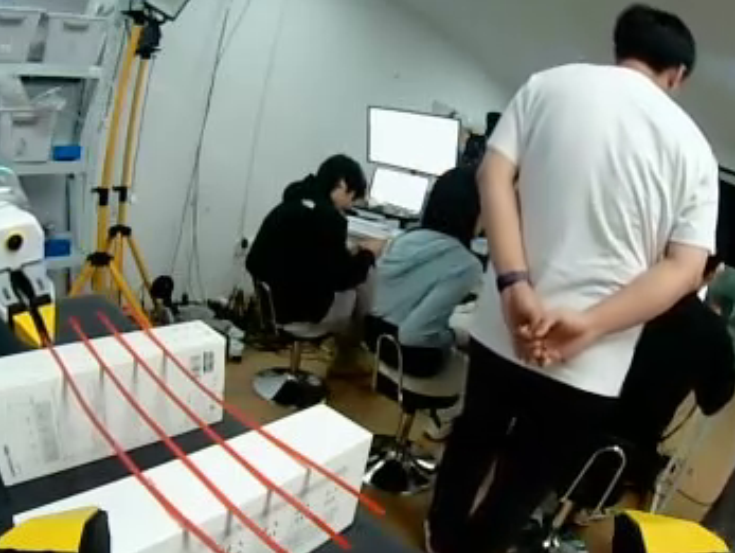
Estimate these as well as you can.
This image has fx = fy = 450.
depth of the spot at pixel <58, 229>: 1.989 m.
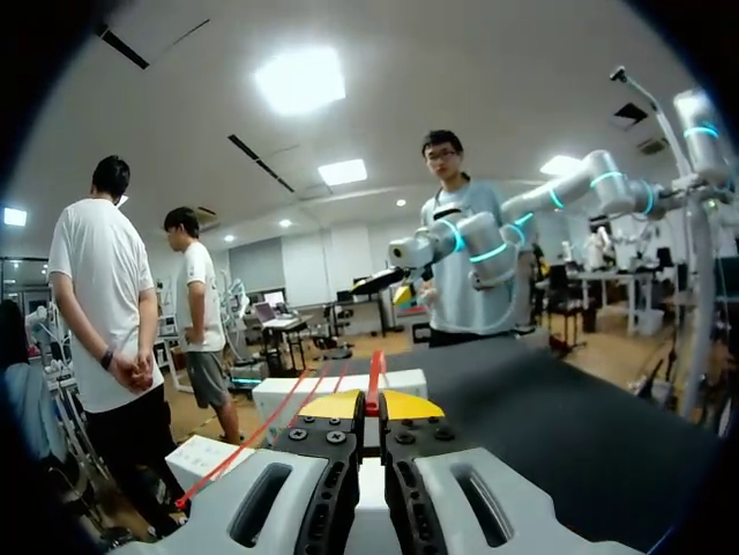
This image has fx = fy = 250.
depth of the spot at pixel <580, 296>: 3.284 m.
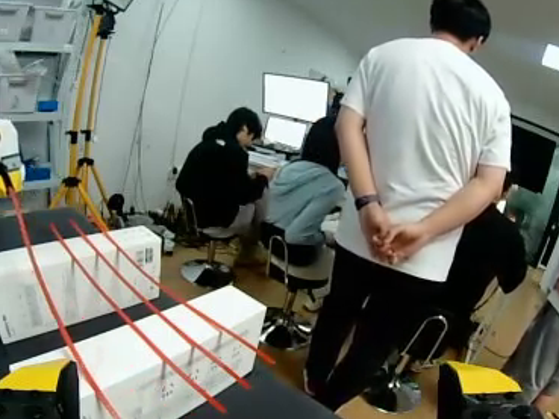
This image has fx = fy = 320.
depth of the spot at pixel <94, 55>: 1.912 m.
